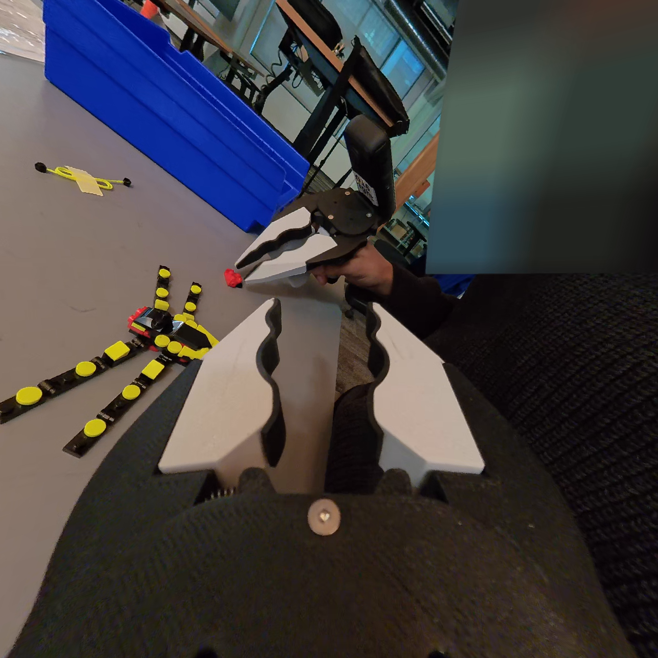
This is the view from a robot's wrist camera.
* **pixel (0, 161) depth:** 20 centimeters
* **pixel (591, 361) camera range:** 15 centimeters
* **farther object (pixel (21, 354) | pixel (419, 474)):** pixel (21, 354)
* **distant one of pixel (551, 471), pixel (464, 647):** pixel (551, 471)
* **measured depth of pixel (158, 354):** 19 centimeters
